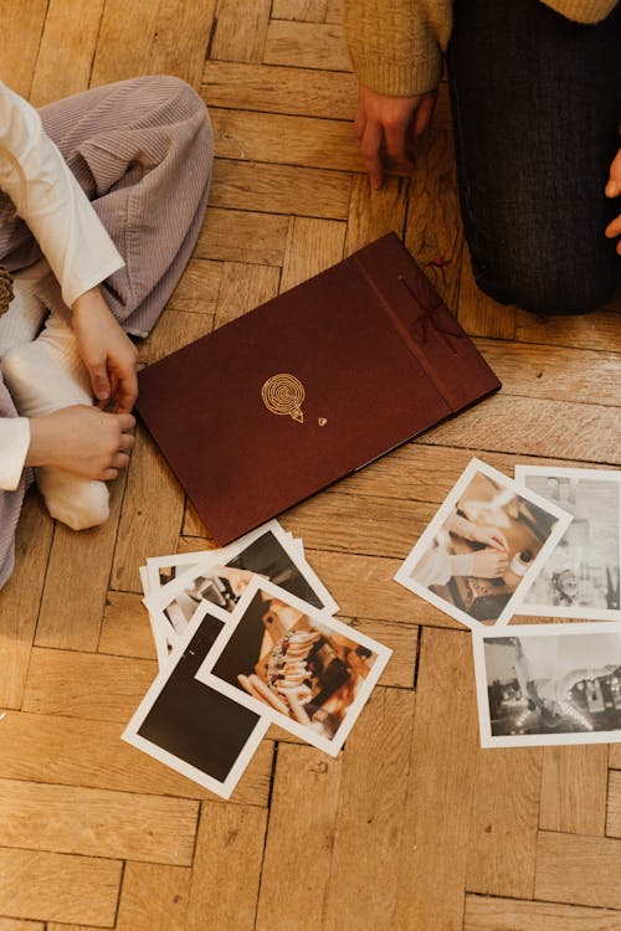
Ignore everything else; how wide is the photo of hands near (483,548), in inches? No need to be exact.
Roughly 5 inches.
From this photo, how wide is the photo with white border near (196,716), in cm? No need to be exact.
Roughly 13 centimeters.
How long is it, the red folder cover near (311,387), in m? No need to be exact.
Roughly 0.34 meters.
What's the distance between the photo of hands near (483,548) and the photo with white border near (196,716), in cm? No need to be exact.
Roughly 35 centimeters.
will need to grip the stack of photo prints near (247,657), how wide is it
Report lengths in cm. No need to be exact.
Roughly 26 centimeters.
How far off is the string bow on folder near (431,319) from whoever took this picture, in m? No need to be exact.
Roughly 1.50 meters.
